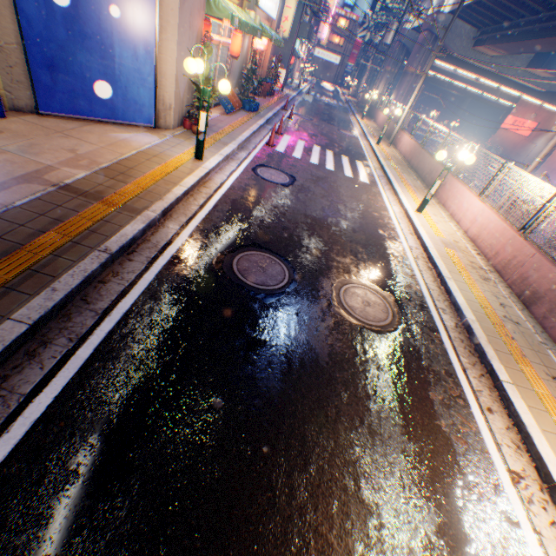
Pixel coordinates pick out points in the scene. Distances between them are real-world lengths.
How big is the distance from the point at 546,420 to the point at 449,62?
3550 cm

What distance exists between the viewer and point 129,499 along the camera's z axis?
2.28 meters

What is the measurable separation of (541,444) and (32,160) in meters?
9.32

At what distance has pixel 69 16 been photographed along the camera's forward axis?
589 cm

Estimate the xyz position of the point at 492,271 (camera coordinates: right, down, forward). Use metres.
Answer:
(5.84, -0.18, 7.59)

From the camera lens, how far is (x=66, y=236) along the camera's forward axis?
398cm

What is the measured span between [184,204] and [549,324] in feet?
26.6

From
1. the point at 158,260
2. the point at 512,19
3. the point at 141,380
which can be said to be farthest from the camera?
the point at 512,19

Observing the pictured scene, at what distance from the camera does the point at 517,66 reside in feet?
84.7

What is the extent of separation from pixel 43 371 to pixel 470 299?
738cm

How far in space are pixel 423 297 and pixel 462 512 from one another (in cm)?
386

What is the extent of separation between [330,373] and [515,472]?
2.54 m

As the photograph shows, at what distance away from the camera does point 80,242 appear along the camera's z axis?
13.1 feet

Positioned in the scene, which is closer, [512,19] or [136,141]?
[136,141]

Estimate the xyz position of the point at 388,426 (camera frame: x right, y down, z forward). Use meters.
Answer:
(1.38, 1.84, 3.46)

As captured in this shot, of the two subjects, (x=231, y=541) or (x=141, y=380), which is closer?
(x=231, y=541)

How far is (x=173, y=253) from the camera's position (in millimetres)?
4715

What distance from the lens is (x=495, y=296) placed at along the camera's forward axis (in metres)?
6.55

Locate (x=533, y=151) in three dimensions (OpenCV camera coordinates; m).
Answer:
(28.90, -14.28, 31.41)

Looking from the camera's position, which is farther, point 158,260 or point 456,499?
point 158,260

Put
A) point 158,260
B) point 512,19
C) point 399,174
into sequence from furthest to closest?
point 512,19, point 399,174, point 158,260

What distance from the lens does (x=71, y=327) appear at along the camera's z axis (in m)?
3.21

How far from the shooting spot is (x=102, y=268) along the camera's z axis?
12.6ft
